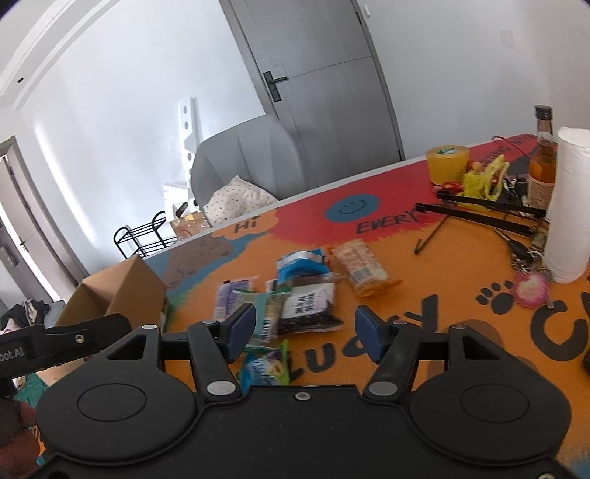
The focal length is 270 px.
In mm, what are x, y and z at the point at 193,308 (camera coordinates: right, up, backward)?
(-161, -96, -374)

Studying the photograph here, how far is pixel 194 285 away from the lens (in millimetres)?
428

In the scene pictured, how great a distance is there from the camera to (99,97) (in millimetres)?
1545

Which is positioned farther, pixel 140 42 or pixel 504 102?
pixel 140 42

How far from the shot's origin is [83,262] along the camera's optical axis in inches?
88.85

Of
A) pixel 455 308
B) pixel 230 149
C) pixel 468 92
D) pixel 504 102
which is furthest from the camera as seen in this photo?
pixel 230 149

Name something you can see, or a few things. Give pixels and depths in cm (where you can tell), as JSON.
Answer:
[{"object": "dark packet", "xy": [310, 306], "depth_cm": 26.0}, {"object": "sauce bottle", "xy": [542, 166]}, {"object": "box", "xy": [122, 291], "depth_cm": 28.5}, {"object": "paper towel roll", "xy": [568, 206]}, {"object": "yellow tape roll", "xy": [448, 162], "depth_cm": 38.1}]

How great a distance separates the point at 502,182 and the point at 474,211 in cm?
6.3

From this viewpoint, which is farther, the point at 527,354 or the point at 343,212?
the point at 343,212

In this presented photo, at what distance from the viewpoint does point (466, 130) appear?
2.957 ft

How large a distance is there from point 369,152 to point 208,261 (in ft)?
5.697

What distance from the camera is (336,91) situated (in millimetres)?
1684

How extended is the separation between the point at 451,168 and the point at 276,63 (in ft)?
5.462

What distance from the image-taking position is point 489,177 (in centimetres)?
31.1

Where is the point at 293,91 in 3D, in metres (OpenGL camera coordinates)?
(-0.068, 1.034, -1.681)

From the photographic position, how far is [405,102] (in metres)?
1.449

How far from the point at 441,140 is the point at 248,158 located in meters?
0.937

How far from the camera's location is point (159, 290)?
14.31 inches
